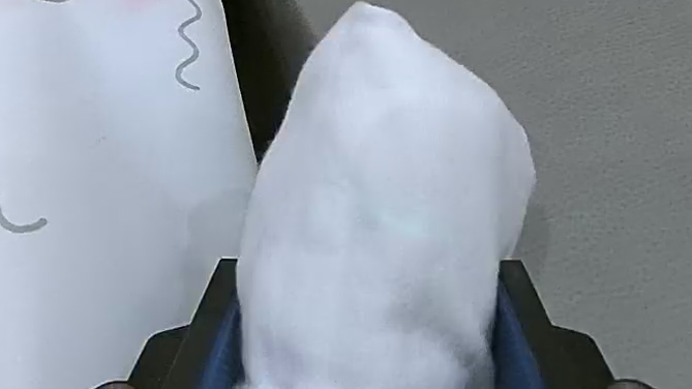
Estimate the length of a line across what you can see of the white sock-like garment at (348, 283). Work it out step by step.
Physical span ~ 4.3 cm
Endpoints: (239, 263), (494, 311)
Span in the image = sqrt((494 - 239)**2 + (311 - 263)**2) = 259 px
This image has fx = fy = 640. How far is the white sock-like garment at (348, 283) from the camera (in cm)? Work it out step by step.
Distance = focal length * physical span / span in the image = 640 * 4.3 / 259 = 10.6 cm
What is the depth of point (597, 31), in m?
0.210
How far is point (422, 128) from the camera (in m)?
0.100
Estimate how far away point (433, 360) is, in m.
0.093
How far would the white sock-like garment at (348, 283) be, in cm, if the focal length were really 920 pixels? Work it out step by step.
Distance = focal length * physical span / span in the image = 920 * 4.3 / 259 = 15.3 cm
